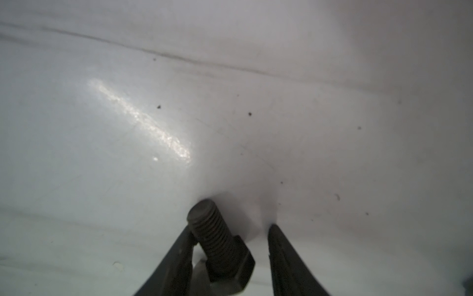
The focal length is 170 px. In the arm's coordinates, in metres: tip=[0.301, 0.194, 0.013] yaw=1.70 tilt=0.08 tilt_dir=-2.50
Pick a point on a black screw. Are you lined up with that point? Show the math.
Black screw: pixel (207, 225)
Going straight down, the gripper lands at: (228, 235)
Error right in the image ≈ -0.010 m
Error up in the image ≈ 0.017 m
Image right, in the arm's axes = (cos(yaw), sin(yaw)) = (cos(1.70), sin(1.70)) = (-0.129, 0.992)
Image up, in the arm's axes = (-sin(yaw), cos(yaw)) = (-0.992, -0.129)
Move = error right × image right + error up × image up = -0.010 × (-0.129, 0.992) + 0.017 × (-0.992, -0.129) = (-0.016, -0.012) m
New position = tip + move = (0.301, 0.194) + (-0.016, -0.012) = (0.285, 0.182) m
Distance to move = √((-0.016)² + (-0.012)²) = 0.02000 m
Lined up (within 0.02 m)? 0.02000 ≥ 0.02, so no
